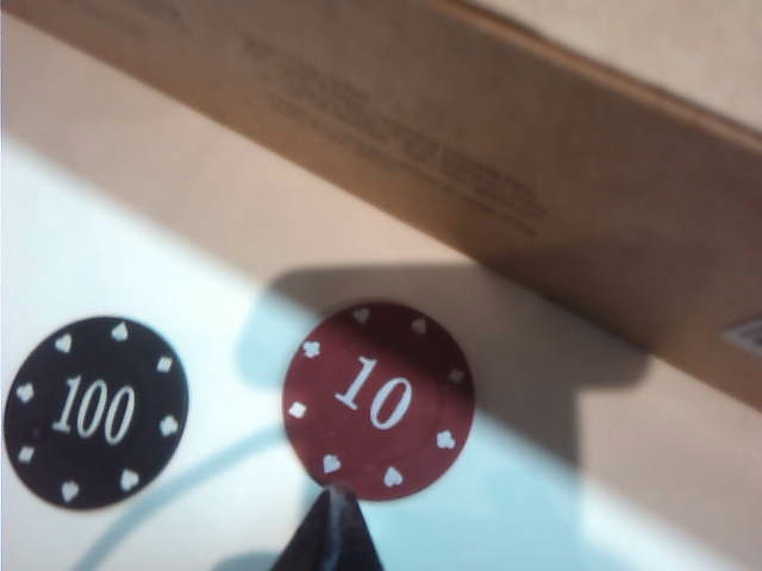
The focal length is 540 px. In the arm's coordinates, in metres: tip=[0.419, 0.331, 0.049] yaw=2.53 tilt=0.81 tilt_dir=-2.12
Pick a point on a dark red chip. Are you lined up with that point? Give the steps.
Dark red chip: pixel (380, 400)
Going straight down, the gripper lands at: (345, 488)
Offset right in the image ≈ 0.007 m
Offset up in the image ≈ 0.017 m
Image right, in the arm's axes = (cos(yaw), sin(yaw)) = (cos(2.53), sin(2.53)) = (-0.819, 0.574)
Image up, in the arm's axes = (-sin(yaw), cos(yaw)) = (-0.574, -0.819)
Move = offset right × image right + offset up × image up = 0.007 × (-0.819, 0.574) + 0.017 × (-0.574, -0.819) = (-0.015, -0.010) m
Goal = tip + move = (0.419, 0.331) + (-0.015, -0.010) = (0.404, 0.321) m
Length of the move = √((-0.015)² + (-0.010)²) = 0.018 m
Lined up (within 0.02 m)? 0.018 < 0.02, so yes
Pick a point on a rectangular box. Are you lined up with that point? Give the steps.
Rectangular box: pixel (500, 155)
Going straight down, the gripper lands at: (345, 488)
Offset right in the image ≈ 0.025 m
Offset up in the image ≈ 0.046 m
Image right, in the arm's axes = (cos(yaw), sin(yaw)) = (cos(2.53), sin(2.53)) = (-0.819, 0.574)
Image up, in the arm's axes = (-sin(yaw), cos(yaw)) = (-0.574, -0.819)
Move = offset right × image right + offset up × image up = 0.025 × (-0.819, 0.574) + 0.046 × (-0.574, -0.819) = (-0.047, -0.023) m
Goal = tip + move = (0.419, 0.331) + (-0.047, -0.023) = (0.372, 0.308) m
Length of the move = √((-0.047)² + (-0.023)²) = 0.052 m
Lined up (within 0.02 m)? 0.052 ≥ 0.02, so no
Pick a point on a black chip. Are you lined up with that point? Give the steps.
Black chip: pixel (95, 411)
Going straight down, the gripper lands at: (345, 488)
Offset right in the image ≈ -0.052 m
Offset up in the image ≈ 0.013 m
Image right, in the arm's axes = (cos(yaw), sin(yaw)) = (cos(2.53), sin(2.53)) = (-0.819, 0.574)
Image up, in the arm's axes = (-sin(yaw), cos(yaw)) = (-0.574, -0.819)
Move = offset right × image right + offset up × image up = -0.052 × (-0.819, 0.574) + 0.013 × (-0.574, -0.819) = (0.035, -0.040) m
Goal = tip + move = (0.419, 0.331) + (0.035, -0.040) = (0.454, 0.291) m
Length of the move = √(0.035² + (-0.040)²) = 0.053 m
Lined up (within 0.02 m)? 0.053 ≥ 0.02, so no
